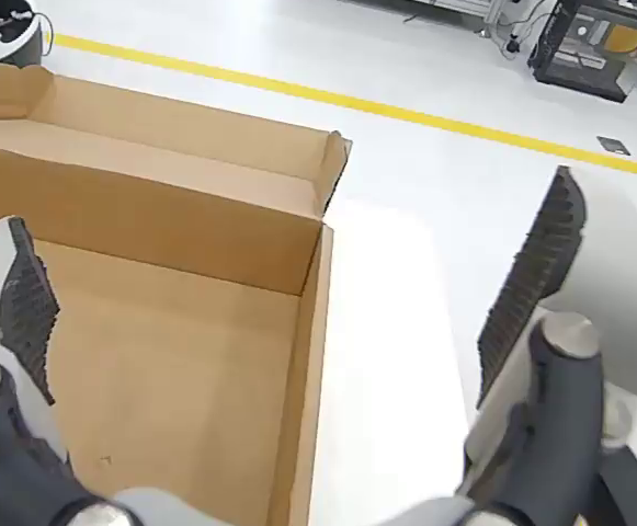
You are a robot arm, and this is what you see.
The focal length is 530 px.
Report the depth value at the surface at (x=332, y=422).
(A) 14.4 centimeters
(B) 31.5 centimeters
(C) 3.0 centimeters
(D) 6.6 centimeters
B
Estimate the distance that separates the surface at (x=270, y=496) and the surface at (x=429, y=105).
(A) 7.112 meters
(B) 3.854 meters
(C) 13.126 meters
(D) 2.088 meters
D
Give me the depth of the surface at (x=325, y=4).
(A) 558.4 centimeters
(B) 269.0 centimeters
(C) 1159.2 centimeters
B
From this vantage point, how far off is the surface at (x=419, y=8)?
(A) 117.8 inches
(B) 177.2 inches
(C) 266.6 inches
A
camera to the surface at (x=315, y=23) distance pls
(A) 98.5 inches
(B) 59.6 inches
A
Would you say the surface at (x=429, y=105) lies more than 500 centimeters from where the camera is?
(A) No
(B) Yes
A
